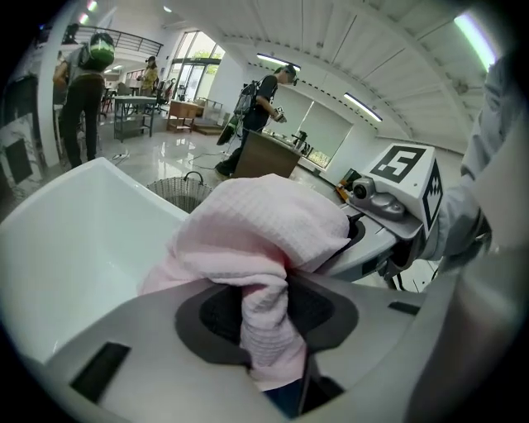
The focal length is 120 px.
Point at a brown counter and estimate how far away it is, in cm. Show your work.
Location: (264, 153)
Edge pixels: (241, 152), (291, 172)
Size in pixels = √((291 - 241)² + (172 - 152)²) = 54 px
True size ≈ 46.4 cm
Depth = focal length × true size / size in pixels = 120 × 46.4 / 54 = 103.1 cm
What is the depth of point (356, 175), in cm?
376.5
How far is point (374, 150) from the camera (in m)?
3.691
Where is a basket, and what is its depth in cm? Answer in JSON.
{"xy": [178, 192], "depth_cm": 70.4}
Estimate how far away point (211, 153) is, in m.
2.200
